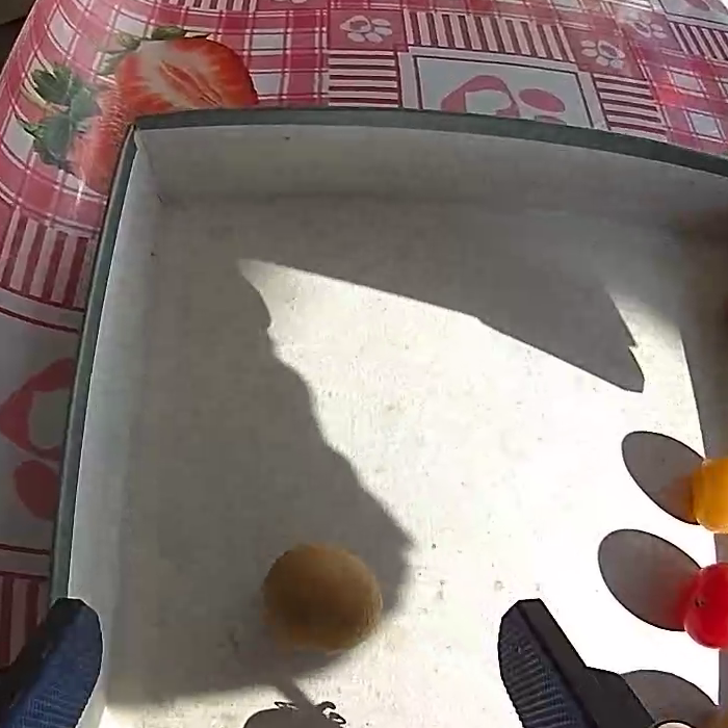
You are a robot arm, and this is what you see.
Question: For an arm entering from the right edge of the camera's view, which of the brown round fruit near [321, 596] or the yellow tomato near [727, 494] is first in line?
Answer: The yellow tomato.

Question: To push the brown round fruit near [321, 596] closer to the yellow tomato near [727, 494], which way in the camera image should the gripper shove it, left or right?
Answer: Right.

